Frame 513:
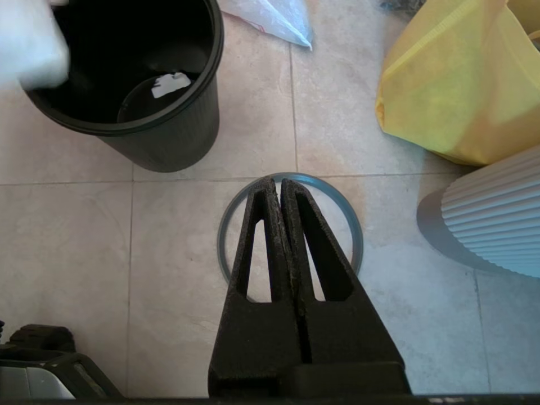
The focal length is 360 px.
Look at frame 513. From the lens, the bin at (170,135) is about 46.1 cm away.
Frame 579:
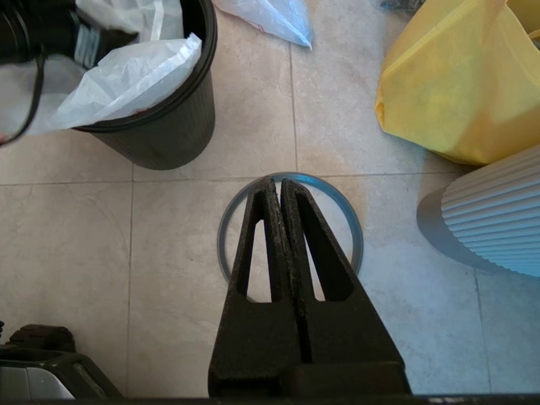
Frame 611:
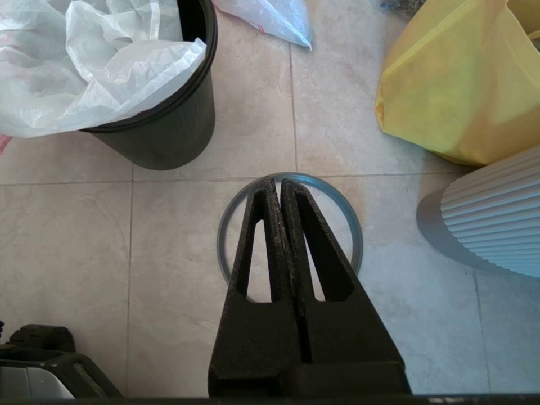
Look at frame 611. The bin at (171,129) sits 45.5 cm from the camera.
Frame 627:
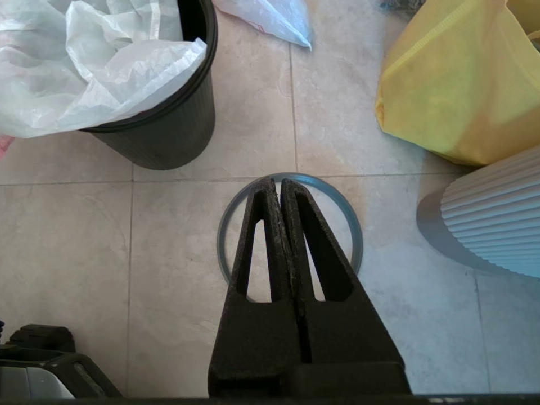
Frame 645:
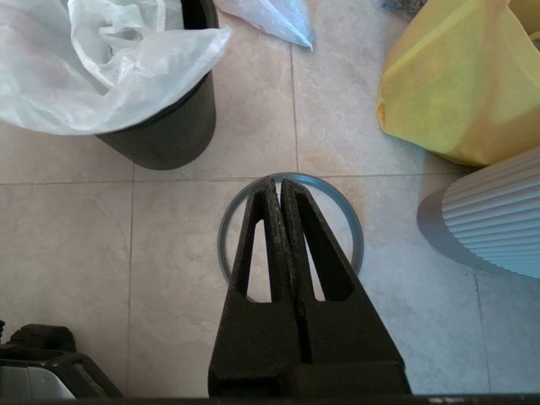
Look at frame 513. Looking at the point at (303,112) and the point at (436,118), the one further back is the point at (303,112).
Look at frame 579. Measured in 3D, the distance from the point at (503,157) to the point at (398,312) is 30.3 cm.
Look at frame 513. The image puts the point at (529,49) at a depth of 36.8 cm.
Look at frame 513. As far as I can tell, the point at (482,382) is 62.7 cm from the camera.
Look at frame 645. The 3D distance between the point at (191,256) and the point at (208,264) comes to 3.4 cm.
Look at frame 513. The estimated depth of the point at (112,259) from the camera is 62.7 cm.
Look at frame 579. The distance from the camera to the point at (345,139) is 68.0 cm.
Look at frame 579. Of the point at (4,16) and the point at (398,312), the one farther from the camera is the point at (398,312).
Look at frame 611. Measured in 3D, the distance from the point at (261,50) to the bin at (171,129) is 34.1 cm.
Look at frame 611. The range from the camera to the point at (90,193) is 64.6 cm.
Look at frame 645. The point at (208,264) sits 63.5 cm from the camera.
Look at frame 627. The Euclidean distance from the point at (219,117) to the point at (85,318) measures 44.0 cm.
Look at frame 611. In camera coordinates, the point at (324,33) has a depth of 71.3 cm.
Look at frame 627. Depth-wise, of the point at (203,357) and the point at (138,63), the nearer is the point at (138,63).
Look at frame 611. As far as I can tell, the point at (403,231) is 66.1 cm from the camera.
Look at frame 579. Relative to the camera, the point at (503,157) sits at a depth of 52.1 cm.
